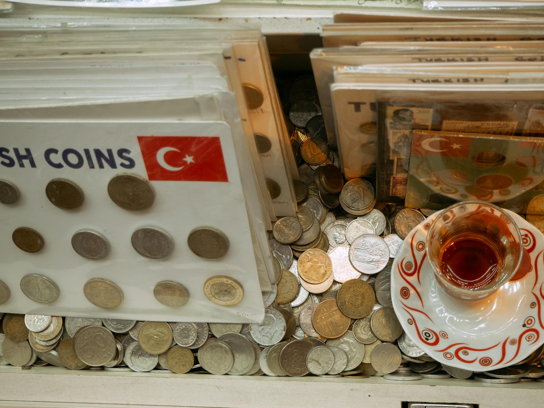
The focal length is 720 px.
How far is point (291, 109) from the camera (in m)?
0.494
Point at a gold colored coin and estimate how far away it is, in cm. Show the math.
Location: (102, 293)
Edges: (83, 285), (122, 301)
Apparent span = √((122 - 83)² + (301 - 285)²) = 42 px
Real span ≈ 2.7 cm
Distance from the camera = focal length × real span / apparent span = 720 × 2.7 / 42 = 46.3 cm
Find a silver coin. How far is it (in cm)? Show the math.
Location: (239, 352)
Edges: (231, 333), (247, 371)
Apparent span = √((247 - 231)² + (371 - 333)²) = 41 px
Real span ≈ 2.7 cm
Distance from the camera = focal length × real span / apparent span = 720 × 2.7 / 41 = 47.4 cm
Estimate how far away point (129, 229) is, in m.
0.434
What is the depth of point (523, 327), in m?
0.426
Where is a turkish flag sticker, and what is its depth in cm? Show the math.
Location: (183, 157)
Edges: (142, 153), (223, 163)
Apparent span = √((223 - 142)² + (163 - 153)²) = 82 px
Real span ≈ 4.5 cm
Distance from the camera = focal length × real span / apparent span = 720 × 4.5 / 82 = 39.5 cm
